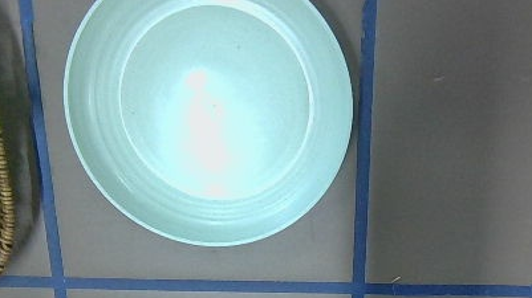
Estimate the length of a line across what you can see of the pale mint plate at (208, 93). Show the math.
Physical size ≈ 19.6 cm
Opposite edges: (108, 198), (307, 0)
Size in the image = √((307 - 108)² + (198 - 0)²) = 281 px
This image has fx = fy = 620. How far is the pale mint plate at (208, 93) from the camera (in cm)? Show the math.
Depth = focal length · physical size / size in the image = 620 · 19.6 / 281 = 43.2 cm
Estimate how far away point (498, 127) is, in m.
0.451
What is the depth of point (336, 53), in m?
0.415
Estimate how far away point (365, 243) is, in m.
0.482
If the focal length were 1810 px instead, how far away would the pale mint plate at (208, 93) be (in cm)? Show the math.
Depth = focal length · physical size / size in the image = 1810 · 19.6 / 281 = 126.2 cm
